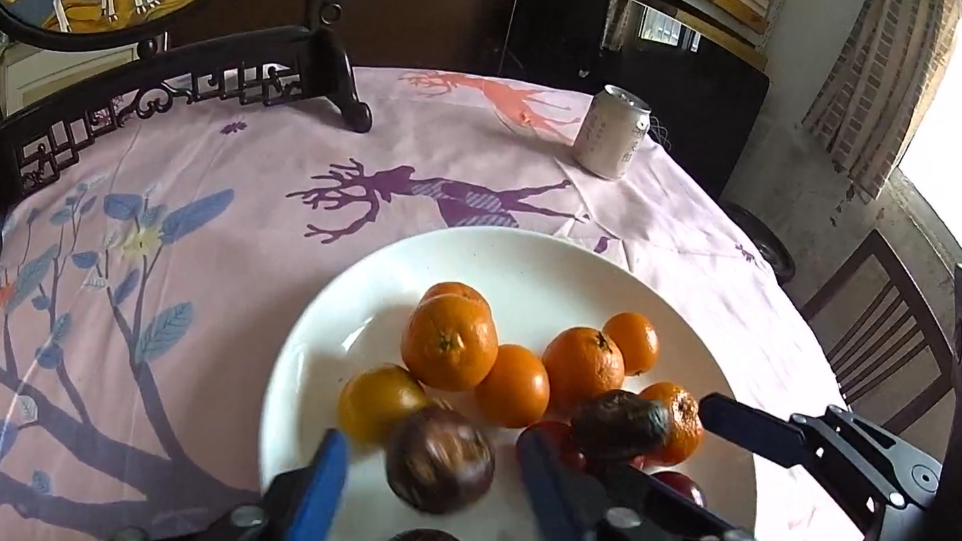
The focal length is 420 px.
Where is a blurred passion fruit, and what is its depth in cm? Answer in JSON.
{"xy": [440, 460], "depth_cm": 14.7}
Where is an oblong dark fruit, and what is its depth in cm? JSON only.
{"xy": [620, 426], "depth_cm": 15.2}
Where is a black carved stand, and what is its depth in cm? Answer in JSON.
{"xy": [161, 96], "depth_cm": 27.9}
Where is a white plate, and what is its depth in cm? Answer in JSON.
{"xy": [501, 249], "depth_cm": 24.4}
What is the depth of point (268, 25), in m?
0.75
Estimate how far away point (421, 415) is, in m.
0.16
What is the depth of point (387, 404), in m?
0.16
